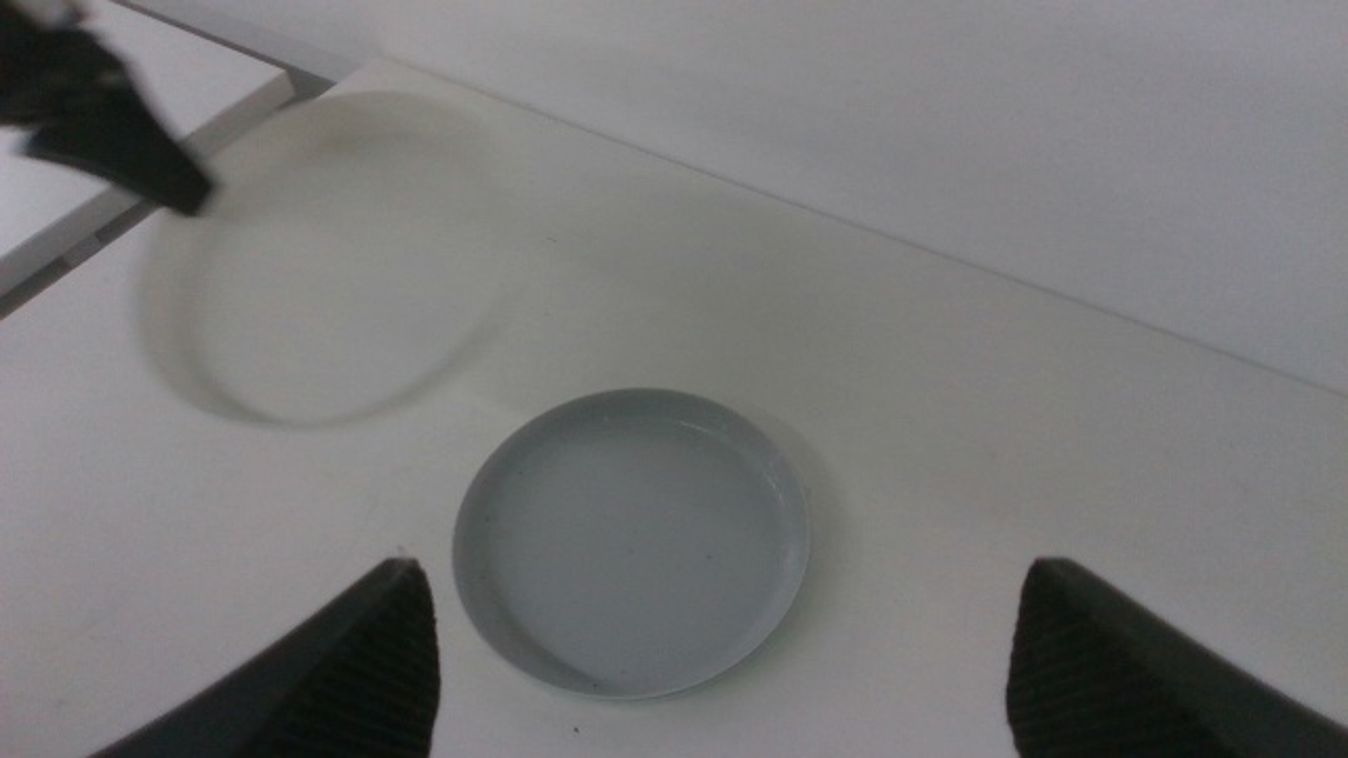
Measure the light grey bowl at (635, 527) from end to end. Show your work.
Actual size ≈ 18.7 cm
Opposite edges: (456, 544), (807, 544)
Size in the image = 807 - 456 = 351 px
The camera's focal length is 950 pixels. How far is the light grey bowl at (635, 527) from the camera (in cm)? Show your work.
Depth = focal length × actual size / size in the image = 950 × 18.7 / 351 = 50.6 cm
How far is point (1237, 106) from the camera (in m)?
0.483
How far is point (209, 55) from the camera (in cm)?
85.3
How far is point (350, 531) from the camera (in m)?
0.531
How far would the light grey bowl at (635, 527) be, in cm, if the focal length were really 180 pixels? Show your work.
Depth = focal length × actual size / size in the image = 180 × 18.7 / 351 = 9.6 cm
